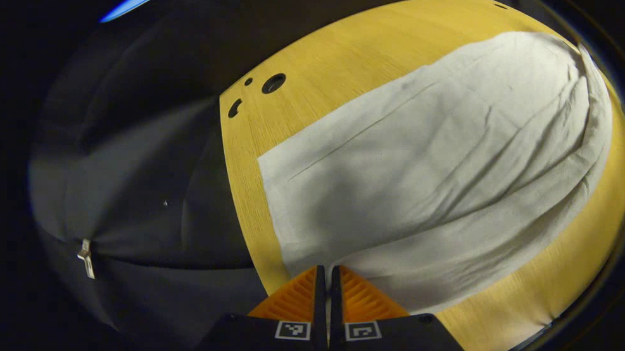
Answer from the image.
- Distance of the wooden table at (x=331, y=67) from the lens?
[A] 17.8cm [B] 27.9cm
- B
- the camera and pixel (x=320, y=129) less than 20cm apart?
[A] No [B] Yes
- A
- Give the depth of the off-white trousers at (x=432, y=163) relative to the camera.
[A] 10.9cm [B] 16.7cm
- B
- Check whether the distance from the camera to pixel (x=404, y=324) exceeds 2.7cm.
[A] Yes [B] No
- A
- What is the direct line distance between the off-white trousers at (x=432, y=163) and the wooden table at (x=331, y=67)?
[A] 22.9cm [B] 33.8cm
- A
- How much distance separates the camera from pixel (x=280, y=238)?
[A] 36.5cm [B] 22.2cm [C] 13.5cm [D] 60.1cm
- B
